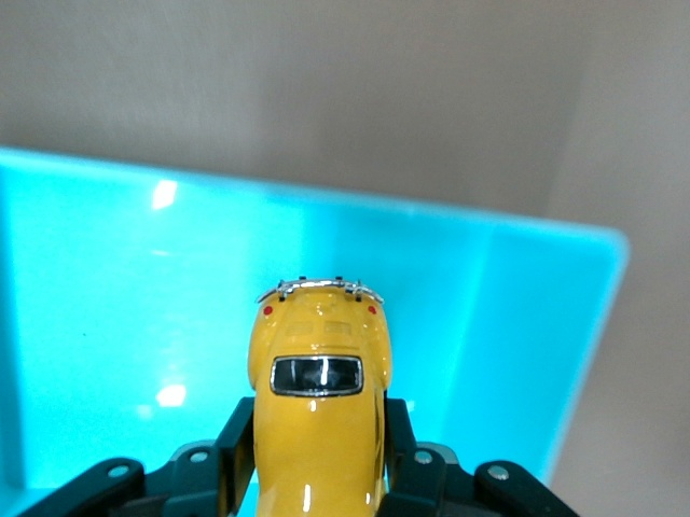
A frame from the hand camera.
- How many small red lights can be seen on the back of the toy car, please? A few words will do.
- Two red lights.
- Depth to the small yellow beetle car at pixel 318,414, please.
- 121 mm.
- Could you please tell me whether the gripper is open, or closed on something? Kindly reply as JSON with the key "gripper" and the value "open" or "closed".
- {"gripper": "closed"}
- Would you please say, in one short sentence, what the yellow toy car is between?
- The yellow toy car is between the two black gripper fingers.
